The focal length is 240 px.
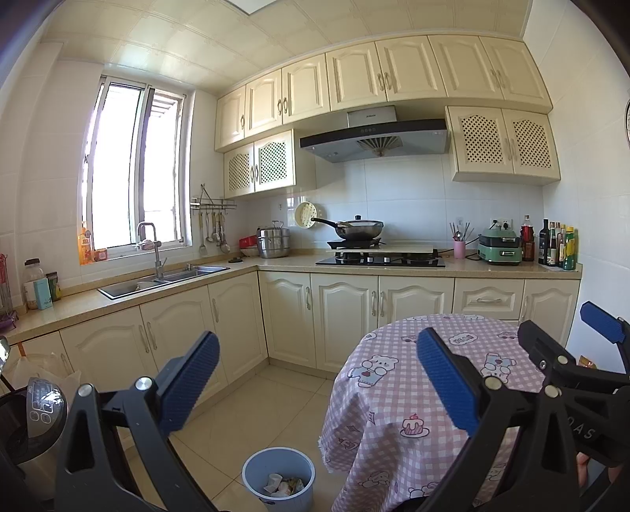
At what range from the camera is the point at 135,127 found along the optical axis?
1.239 meters

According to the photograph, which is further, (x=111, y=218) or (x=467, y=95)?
(x=111, y=218)

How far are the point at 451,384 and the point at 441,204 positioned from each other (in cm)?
175.9

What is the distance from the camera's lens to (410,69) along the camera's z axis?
42.32 inches

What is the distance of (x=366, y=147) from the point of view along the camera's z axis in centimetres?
147.4

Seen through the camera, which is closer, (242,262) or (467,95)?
(467,95)

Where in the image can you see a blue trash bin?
(279, 479)

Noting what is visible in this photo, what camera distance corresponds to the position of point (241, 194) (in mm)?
1964

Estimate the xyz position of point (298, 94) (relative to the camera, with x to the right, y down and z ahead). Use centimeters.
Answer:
(-13.4, -122.3, 144.7)

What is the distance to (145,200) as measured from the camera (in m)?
1.503

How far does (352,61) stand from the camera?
4.006 ft

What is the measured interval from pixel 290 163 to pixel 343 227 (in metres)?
0.662

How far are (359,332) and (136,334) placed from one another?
3.930ft

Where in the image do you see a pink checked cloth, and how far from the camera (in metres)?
[425, 394], 0.388 metres

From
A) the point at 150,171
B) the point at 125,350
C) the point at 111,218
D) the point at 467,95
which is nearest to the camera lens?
the point at 125,350

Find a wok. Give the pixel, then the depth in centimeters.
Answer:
[359, 230], 151.1 centimeters

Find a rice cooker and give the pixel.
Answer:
[31,418]

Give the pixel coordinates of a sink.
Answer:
(163,281)

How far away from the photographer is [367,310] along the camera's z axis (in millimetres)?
1328

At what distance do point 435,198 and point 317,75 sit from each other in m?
1.243

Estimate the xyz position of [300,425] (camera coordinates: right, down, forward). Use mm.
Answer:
(-93, 886, 1113)

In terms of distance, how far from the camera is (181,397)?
0.079 m
